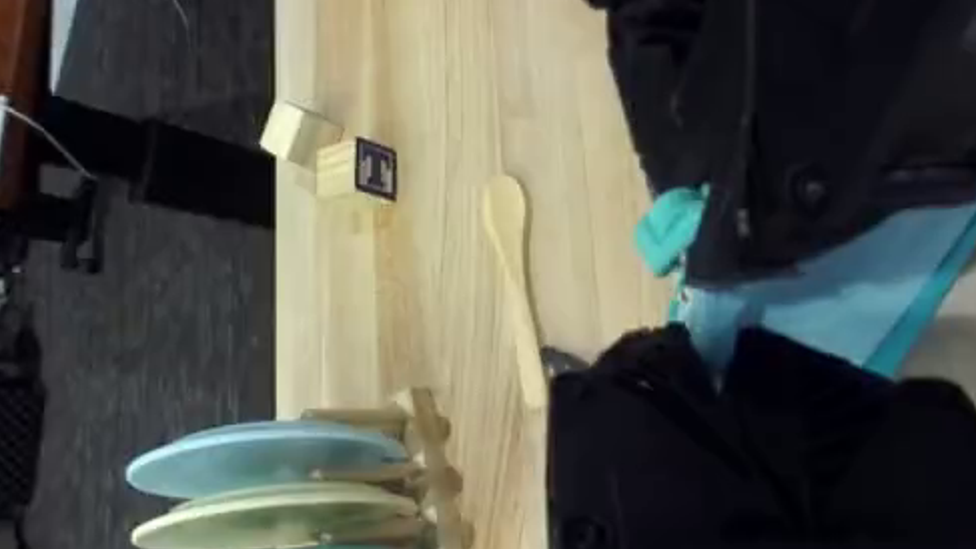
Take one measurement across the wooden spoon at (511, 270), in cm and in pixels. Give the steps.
Real size ~ 11.0 cm
Opposite edges: (501, 177), (527, 408)
Size in pixels = sqrt((527 - 501)**2 + (408 - 177)**2) = 232 px
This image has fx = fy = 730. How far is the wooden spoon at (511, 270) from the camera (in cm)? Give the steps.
Depth = focal length * real size / size in pixels = 730 * 11.0 / 232 = 34.6 cm
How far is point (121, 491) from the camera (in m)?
2.18
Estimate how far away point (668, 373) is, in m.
0.17
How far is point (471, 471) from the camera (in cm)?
34.3
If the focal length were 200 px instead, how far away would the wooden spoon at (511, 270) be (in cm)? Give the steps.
Depth = focal length * real size / size in pixels = 200 * 11.0 / 232 = 9.5 cm
